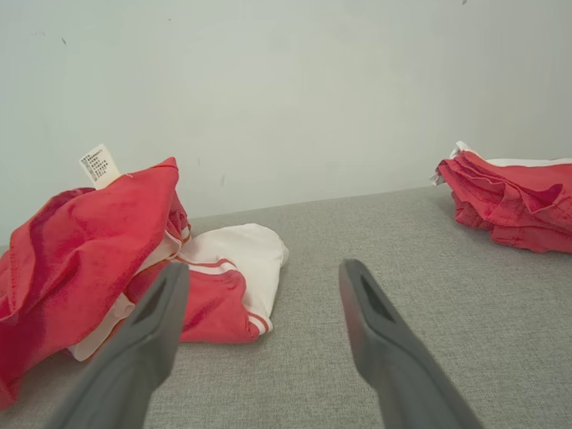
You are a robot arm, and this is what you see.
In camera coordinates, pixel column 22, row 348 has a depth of 0.215 m.
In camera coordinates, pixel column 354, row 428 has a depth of 0.188 m.
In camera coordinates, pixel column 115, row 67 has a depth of 0.594 m.
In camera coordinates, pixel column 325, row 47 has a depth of 0.581 m.
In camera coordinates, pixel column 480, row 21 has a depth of 0.566 m.
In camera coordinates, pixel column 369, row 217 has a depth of 0.409 m.
